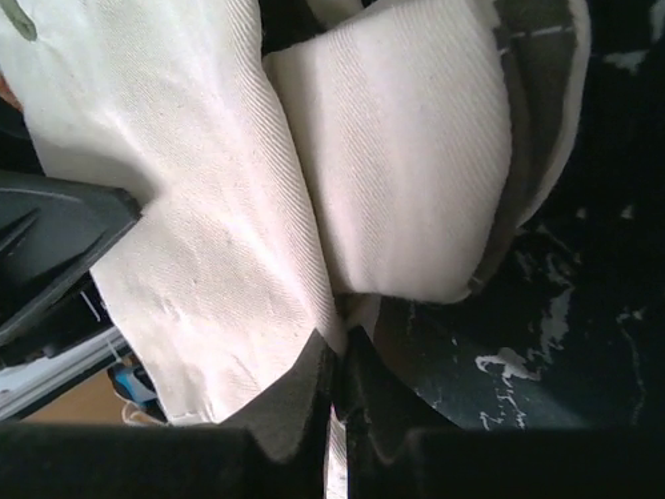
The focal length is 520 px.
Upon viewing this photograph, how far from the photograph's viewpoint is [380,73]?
3.65 inches

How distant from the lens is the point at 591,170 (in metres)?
0.08

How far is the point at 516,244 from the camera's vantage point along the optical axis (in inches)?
4.06

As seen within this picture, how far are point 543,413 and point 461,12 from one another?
0.313 feet

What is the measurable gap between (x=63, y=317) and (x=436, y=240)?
403mm

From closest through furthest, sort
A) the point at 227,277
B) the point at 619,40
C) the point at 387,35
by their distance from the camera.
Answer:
the point at 619,40
the point at 387,35
the point at 227,277

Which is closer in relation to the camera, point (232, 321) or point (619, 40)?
point (619, 40)

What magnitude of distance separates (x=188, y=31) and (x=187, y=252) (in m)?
0.07

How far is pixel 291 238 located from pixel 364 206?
0.02 metres

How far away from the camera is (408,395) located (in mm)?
91

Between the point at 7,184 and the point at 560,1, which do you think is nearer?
the point at 560,1

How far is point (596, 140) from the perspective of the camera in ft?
0.25

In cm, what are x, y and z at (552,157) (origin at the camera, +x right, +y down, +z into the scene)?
(3.5, -1.5, 8.2)

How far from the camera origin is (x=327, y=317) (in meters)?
0.12

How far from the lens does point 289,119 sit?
111mm

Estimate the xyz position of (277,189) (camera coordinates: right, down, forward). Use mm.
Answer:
(-12, -13, 116)

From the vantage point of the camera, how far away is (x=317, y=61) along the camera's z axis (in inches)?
3.96

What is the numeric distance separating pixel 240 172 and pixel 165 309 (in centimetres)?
8.1

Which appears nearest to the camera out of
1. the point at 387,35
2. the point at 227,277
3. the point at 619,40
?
the point at 619,40

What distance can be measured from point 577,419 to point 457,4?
0.09m

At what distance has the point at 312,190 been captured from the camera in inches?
4.58

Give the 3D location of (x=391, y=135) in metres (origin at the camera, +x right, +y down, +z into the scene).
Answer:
(0.011, -0.021, 0.097)

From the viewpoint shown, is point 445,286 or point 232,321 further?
point 232,321
